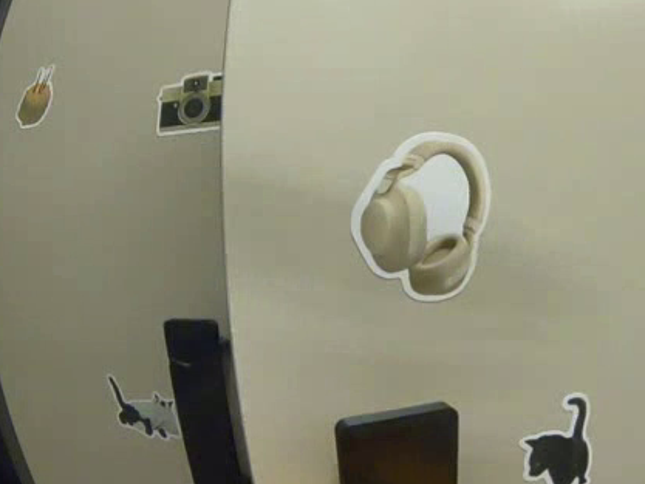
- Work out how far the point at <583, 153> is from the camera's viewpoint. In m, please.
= 0.126
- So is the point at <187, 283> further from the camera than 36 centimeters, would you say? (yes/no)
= No
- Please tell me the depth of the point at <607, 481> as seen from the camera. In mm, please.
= 131
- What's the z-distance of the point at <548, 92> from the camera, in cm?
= 12.5
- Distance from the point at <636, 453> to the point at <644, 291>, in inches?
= 2.6
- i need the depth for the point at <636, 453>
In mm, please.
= 130
